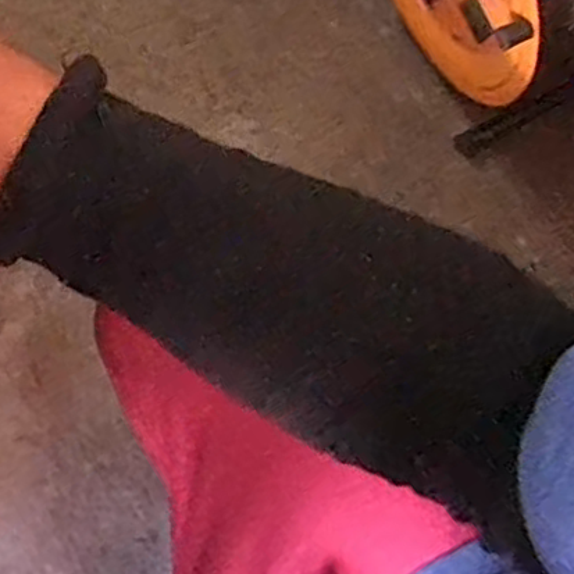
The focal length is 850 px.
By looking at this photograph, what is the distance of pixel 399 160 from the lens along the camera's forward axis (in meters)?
0.92

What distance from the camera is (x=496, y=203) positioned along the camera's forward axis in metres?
0.93

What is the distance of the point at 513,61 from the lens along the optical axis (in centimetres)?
73.2

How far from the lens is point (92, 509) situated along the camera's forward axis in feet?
2.62

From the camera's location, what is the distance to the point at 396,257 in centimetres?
29.2

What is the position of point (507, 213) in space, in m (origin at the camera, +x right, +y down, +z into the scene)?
(0.233, -0.082, 0.928)

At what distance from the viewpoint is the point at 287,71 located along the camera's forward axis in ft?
3.04

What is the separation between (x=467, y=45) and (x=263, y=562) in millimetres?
527

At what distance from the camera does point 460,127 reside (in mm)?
918

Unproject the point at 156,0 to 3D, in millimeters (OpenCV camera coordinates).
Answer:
(-148, -326, 928)

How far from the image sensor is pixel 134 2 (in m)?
0.93

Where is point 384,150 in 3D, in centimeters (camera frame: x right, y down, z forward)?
(10.4, -14.9, 91.7)

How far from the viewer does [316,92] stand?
923 millimetres

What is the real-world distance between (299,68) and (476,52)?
0.20 meters
